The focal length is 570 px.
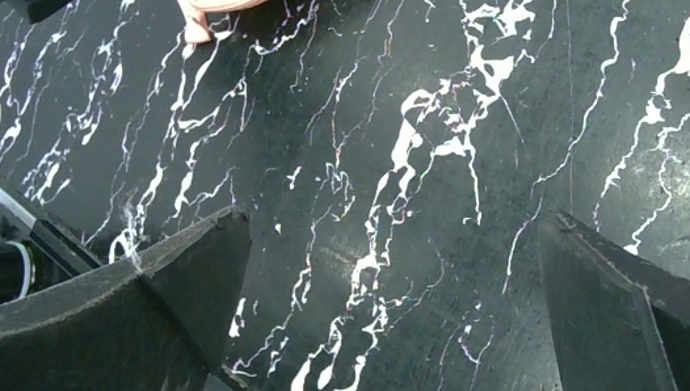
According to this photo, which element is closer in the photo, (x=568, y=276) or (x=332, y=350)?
(x=568, y=276)

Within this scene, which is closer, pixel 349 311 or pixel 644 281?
pixel 644 281

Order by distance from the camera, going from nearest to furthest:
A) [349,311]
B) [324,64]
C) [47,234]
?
[349,311] < [324,64] < [47,234]

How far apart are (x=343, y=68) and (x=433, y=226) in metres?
0.126

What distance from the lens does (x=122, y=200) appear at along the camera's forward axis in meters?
0.483

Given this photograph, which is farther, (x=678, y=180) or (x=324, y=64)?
(x=324, y=64)

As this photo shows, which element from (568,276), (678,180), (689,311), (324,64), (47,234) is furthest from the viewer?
(47,234)

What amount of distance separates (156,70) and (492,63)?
294mm

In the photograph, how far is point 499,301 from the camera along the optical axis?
0.973 ft

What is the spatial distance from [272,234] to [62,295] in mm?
296

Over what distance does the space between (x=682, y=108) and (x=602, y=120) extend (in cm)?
3.8

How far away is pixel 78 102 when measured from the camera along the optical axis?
540 millimetres

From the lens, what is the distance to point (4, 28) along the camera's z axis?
639mm

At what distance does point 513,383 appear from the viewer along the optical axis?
11.30 inches

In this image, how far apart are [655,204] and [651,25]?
93 mm

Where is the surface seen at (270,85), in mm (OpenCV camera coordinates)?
(-52, -78, 411)

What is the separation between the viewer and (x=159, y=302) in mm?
103

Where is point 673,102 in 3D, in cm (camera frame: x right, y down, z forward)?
(16.2, -4.5, 25.9)

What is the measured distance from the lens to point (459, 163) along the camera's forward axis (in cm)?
32.0

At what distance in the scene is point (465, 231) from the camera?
12.31 inches

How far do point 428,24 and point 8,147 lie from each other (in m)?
0.454

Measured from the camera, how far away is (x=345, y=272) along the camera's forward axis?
0.353 meters

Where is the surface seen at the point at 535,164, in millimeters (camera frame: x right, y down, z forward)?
(102, -16, 295)
